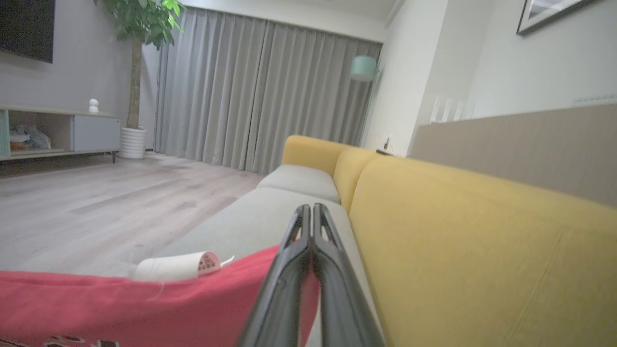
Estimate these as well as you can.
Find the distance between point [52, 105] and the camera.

196.0 centimeters

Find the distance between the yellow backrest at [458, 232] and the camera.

40.0 centimeters

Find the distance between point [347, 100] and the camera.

316.5 centimeters

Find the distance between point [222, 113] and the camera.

326.4 centimeters

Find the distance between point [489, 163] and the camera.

78.4 centimeters

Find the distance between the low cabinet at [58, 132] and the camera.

189.4 centimeters

